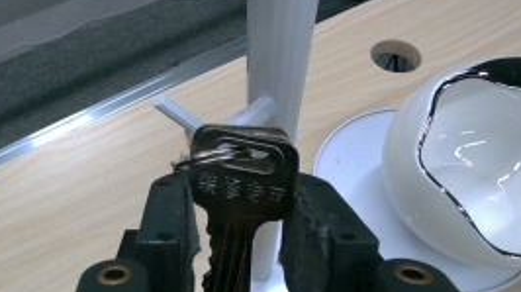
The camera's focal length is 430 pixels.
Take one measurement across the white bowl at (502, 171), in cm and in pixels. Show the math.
True span ~ 12.4 cm
Edge pixels: (500, 57), (500, 265)
Apparent span = 265 - 57 = 208 px
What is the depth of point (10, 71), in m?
1.331
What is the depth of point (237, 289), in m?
0.110
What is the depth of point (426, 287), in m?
0.067
